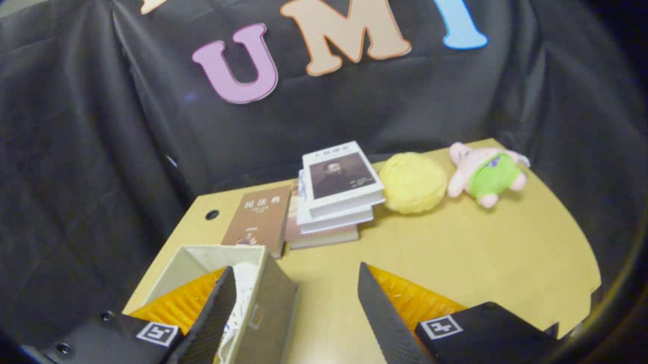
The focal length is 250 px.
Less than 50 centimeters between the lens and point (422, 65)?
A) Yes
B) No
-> B
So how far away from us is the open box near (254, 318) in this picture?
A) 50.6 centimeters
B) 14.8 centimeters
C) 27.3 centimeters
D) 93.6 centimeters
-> C
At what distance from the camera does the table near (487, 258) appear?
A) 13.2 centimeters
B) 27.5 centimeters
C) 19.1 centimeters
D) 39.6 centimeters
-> D
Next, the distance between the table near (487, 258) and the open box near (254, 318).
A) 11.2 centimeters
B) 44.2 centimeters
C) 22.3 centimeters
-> B
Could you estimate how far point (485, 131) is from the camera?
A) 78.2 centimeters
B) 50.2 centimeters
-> A
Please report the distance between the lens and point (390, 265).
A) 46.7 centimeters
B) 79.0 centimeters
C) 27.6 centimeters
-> A
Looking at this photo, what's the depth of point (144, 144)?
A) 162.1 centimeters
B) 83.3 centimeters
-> B
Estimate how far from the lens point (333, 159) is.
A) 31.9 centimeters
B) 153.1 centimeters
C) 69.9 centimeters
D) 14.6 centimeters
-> C
